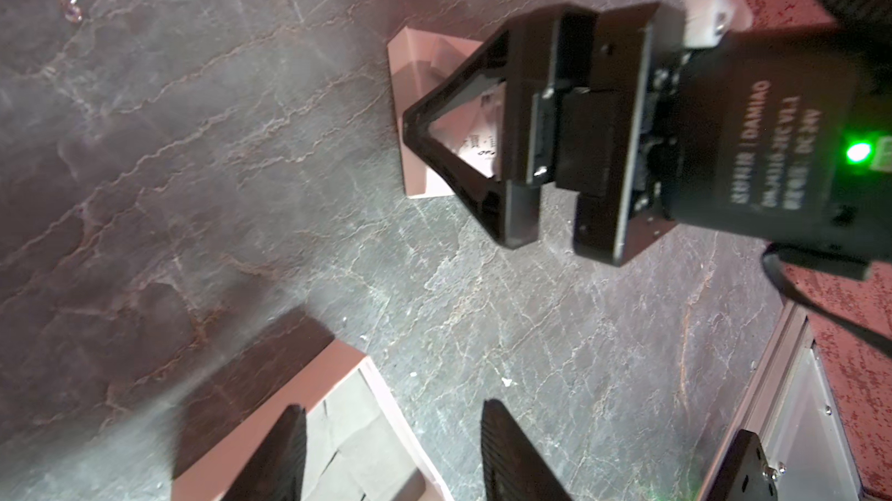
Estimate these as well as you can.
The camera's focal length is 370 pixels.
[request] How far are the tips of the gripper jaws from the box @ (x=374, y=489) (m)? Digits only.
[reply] 0.086
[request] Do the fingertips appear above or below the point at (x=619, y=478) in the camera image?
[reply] above
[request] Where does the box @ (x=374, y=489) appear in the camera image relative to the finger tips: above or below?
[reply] below
